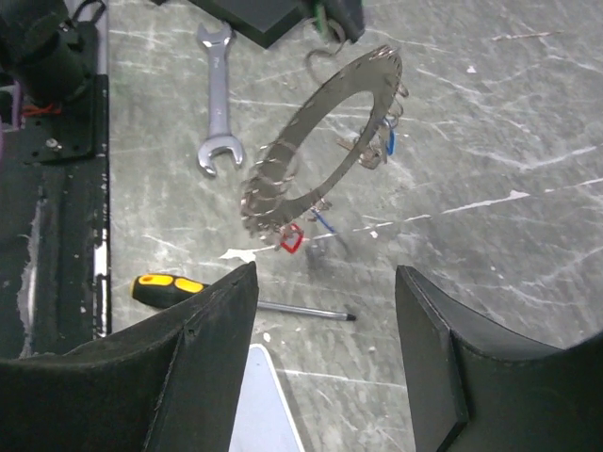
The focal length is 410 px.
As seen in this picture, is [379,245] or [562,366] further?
[379,245]

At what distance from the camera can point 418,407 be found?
10.4 centimetres

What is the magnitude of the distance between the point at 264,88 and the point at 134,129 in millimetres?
152

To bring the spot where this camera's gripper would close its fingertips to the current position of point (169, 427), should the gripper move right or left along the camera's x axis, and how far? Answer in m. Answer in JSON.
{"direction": "left", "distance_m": 0.033}

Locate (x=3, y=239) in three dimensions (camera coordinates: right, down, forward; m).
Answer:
(-0.283, 0.013, 0.417)

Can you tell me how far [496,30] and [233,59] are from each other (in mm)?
345

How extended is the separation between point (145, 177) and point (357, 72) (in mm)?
321

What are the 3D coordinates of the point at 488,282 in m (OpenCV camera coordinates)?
(0.182, 0.055, 0.381)

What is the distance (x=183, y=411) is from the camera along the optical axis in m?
0.08

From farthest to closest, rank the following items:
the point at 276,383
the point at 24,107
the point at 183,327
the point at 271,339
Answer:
the point at 24,107 → the point at 271,339 → the point at 276,383 → the point at 183,327

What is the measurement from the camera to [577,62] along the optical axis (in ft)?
1.60

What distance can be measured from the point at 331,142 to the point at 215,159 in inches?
5.00

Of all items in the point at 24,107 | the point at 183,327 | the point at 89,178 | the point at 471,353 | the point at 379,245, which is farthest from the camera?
the point at 24,107

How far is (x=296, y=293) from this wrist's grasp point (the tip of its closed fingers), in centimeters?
24.2

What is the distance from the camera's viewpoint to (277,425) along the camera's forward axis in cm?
32.3

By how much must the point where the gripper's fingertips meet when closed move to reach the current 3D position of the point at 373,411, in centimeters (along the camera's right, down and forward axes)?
(5.2, 13.9, 19.3)

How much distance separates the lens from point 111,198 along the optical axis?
0.44 meters

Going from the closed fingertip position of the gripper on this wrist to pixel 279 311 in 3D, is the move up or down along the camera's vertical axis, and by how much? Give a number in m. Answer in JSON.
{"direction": "down", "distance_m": 0.060}

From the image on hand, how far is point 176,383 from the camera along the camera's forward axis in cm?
7.9

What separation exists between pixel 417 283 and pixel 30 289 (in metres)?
0.40

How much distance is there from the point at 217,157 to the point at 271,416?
265 millimetres

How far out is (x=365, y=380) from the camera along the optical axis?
1.155 ft

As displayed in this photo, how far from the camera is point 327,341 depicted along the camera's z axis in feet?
1.21

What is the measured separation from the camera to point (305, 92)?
1.584ft

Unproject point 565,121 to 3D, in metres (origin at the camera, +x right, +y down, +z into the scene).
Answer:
(0.314, -0.124, 0.453)

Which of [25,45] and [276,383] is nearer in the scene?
[276,383]

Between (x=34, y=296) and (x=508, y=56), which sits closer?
(x=34, y=296)
